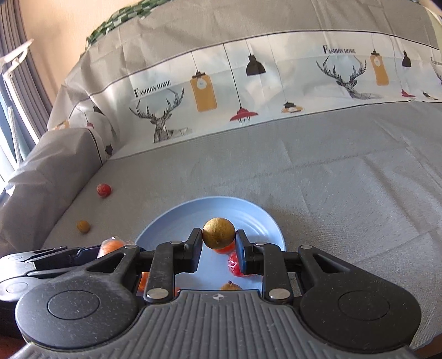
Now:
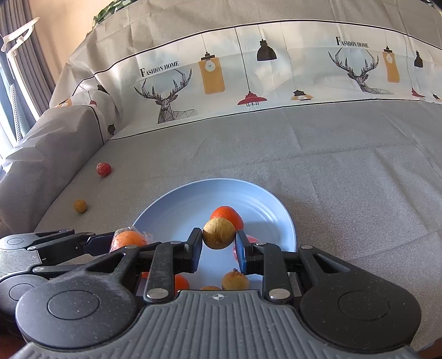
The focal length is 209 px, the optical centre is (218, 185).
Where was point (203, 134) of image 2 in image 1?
[198, 153]
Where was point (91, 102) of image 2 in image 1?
[88, 124]
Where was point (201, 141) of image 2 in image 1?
[196, 160]
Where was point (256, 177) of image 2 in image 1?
[249, 193]
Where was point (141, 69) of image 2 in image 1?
[135, 89]
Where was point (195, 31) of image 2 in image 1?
[185, 50]
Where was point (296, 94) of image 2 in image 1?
[286, 107]
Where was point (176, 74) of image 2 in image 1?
[169, 93]
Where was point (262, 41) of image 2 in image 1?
[250, 56]
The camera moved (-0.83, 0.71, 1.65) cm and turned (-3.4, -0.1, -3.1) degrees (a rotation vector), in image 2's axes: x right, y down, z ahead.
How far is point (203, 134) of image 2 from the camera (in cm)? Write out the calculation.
Match in image 1: (198, 153)
Lens distortion: small
Corrected for the turn = (198, 153) rotated by (3.4, 0.1, 3.1) degrees = (200, 139)
Disparity in y = 139 - 134 = 5 px, too small to triangulate
Depth by eye: about 45.1 cm
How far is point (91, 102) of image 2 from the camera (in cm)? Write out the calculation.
Match in image 1: (88, 124)
Lens distortion: too large to triangulate
Depth by eye: about 48.5 cm
